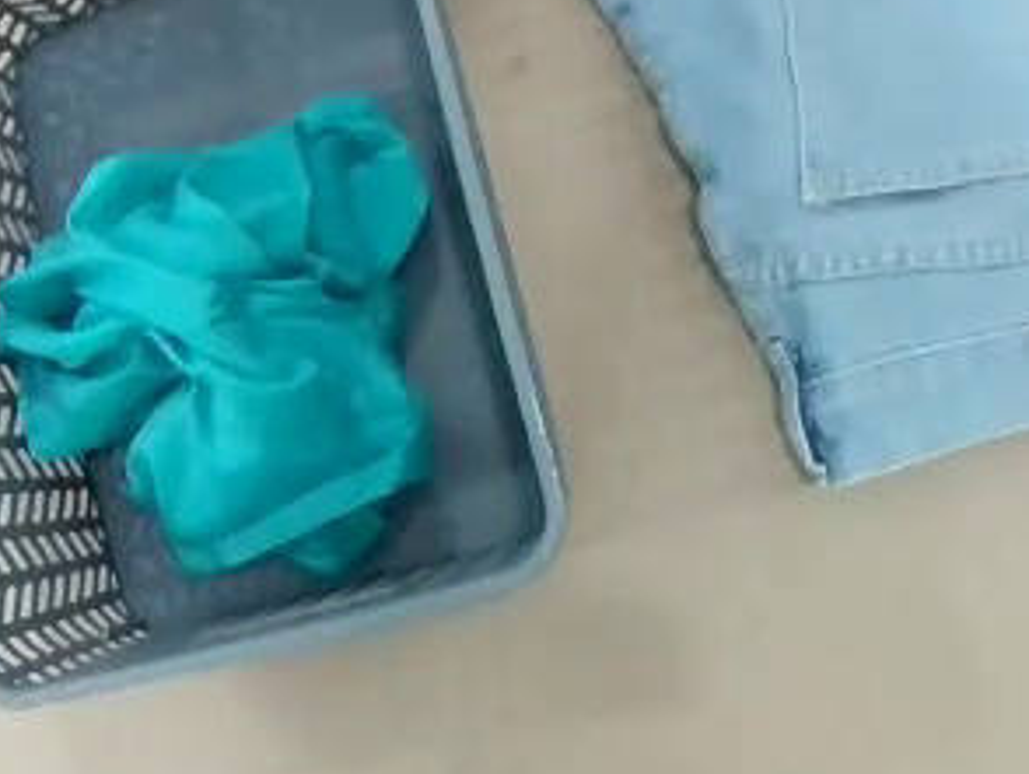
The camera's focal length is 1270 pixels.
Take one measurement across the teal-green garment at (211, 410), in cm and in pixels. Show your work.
True size ~ 16.1 cm
Opposite edges: (211, 152), (211, 569)
Size in the image = 569 - 152 = 417 px
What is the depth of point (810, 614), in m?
0.512
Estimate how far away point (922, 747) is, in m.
0.509
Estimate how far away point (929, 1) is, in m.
0.486
